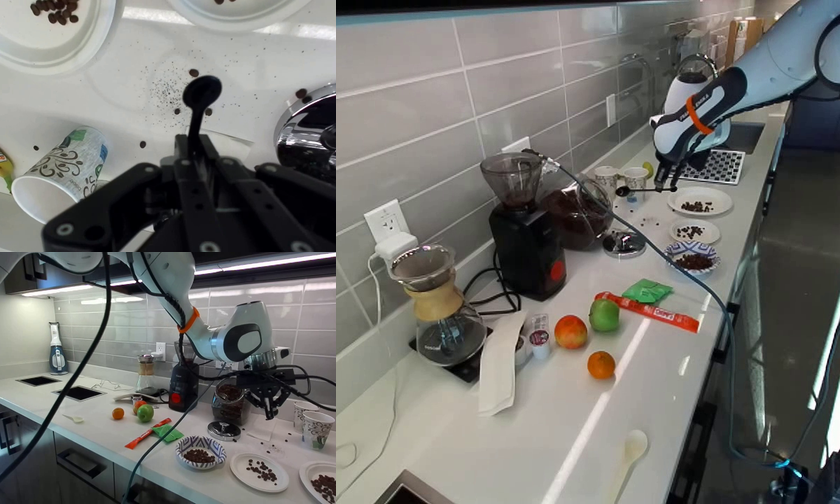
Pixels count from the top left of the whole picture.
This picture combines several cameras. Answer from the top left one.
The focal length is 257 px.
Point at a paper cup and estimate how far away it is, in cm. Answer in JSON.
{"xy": [68, 157], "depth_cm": 29.9}
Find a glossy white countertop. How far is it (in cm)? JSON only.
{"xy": [124, 94], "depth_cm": 31.3}
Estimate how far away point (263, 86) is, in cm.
26.4
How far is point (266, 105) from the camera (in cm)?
27.4
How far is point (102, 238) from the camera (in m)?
0.085
